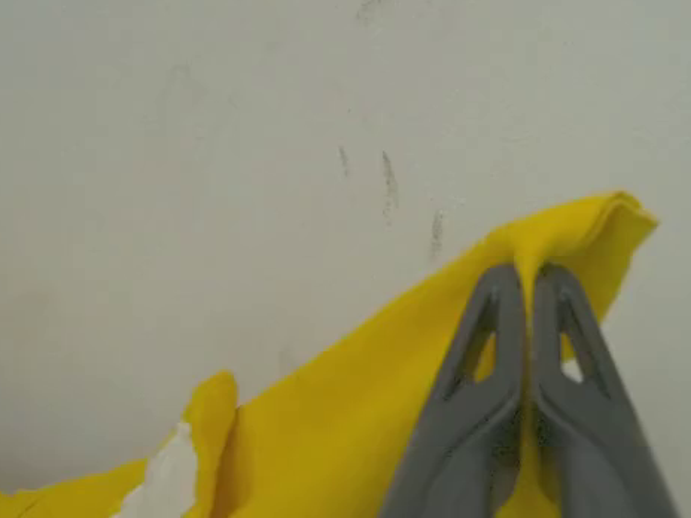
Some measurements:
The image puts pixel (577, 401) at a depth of 7.5 centimeters.
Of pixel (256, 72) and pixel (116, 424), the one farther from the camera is pixel (116, 424).
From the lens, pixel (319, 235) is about 22.5 centimeters away.
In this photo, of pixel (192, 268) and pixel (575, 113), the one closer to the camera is pixel (575, 113).
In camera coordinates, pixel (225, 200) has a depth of 23.1 centimeters.
